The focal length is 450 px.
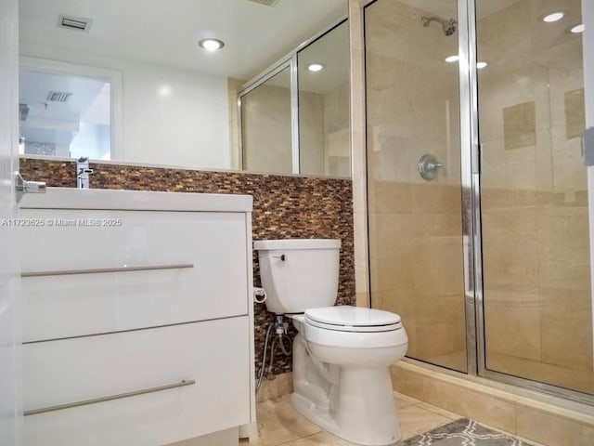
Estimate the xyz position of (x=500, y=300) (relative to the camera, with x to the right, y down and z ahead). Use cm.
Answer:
(96, 37, 211)

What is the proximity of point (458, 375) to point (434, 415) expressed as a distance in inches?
8.1

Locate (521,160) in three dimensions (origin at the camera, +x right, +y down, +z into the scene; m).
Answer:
(1.07, -0.30, 2.14)

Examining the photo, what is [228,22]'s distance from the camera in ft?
6.77

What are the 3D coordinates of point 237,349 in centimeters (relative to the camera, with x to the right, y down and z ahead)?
(-19, 40, 142)

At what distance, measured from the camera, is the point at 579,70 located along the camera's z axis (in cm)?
200

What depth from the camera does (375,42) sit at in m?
2.36

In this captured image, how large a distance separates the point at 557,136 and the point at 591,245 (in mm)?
1216

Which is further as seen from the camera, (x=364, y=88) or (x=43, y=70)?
(x=364, y=88)

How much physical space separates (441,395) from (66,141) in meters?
1.80

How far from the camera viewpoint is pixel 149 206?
129cm

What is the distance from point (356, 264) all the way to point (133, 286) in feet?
4.35

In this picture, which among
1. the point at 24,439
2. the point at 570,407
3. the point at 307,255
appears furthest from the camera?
the point at 307,255

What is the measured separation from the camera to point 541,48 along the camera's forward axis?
2.12m

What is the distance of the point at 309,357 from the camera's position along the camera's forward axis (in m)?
1.92

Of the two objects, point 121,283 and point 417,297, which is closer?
point 121,283

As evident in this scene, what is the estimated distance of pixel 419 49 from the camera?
7.53ft

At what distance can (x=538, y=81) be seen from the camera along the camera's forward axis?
83.7 inches

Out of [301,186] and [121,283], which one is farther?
[301,186]

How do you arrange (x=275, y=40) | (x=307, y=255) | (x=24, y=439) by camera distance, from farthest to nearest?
(x=275, y=40) > (x=307, y=255) > (x=24, y=439)

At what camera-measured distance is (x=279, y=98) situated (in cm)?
223

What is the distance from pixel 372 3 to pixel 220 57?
91 centimetres

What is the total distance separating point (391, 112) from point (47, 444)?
2.00m
